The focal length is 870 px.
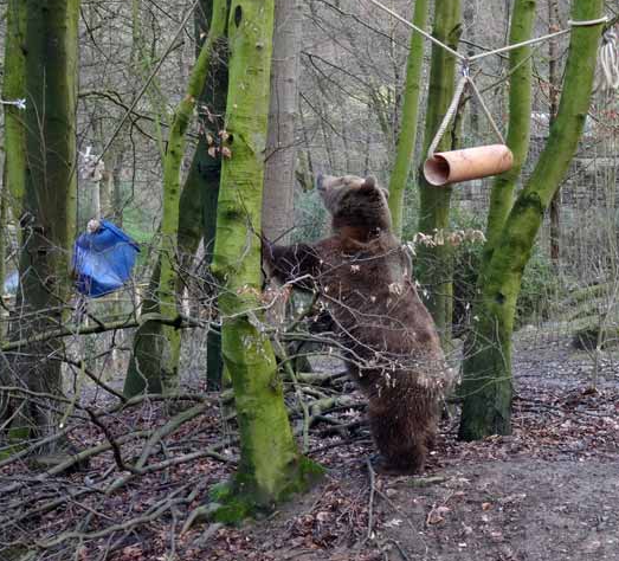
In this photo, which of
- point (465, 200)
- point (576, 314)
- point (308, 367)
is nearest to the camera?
point (308, 367)

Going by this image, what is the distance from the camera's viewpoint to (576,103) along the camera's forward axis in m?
5.73

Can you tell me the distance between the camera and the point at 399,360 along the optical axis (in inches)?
218

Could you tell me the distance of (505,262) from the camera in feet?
19.9

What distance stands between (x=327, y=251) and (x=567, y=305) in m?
6.79

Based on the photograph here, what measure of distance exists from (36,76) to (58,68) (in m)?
0.18

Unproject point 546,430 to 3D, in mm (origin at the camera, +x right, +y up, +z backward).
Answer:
(1733, -1096, -6316)

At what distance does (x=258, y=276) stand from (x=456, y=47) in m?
4.07

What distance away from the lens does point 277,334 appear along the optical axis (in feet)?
16.2

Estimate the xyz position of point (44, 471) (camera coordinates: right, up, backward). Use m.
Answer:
(-1.82, -1.31, -5.96)

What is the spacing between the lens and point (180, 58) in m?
9.90

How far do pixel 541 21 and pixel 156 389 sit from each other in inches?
412

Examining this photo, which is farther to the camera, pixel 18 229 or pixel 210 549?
pixel 18 229

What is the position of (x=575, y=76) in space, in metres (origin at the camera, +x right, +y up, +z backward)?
(1.73, 1.32, -5.72)

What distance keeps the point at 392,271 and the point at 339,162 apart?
15.1 m

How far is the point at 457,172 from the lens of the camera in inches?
202

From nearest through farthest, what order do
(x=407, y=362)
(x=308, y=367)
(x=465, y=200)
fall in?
1. (x=407, y=362)
2. (x=308, y=367)
3. (x=465, y=200)

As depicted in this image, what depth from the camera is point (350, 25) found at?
13.6m

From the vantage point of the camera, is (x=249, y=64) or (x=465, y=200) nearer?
(x=249, y=64)

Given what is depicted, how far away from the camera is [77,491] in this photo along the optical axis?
5.59 m

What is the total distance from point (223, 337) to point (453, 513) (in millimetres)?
1720

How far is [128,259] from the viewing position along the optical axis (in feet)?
21.9

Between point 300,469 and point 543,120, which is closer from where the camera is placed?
point 300,469
